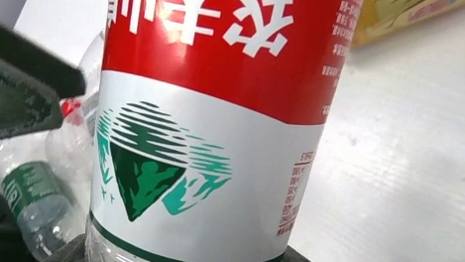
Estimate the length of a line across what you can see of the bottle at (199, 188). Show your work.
Actual size ≈ 5.2 cm
Endpoints: (93, 177), (300, 200)
Size in pixels = √((300 - 93)² + (200 - 177)²) = 208 px
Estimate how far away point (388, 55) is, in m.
0.350
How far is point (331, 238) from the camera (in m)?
0.353
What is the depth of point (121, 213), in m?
0.101
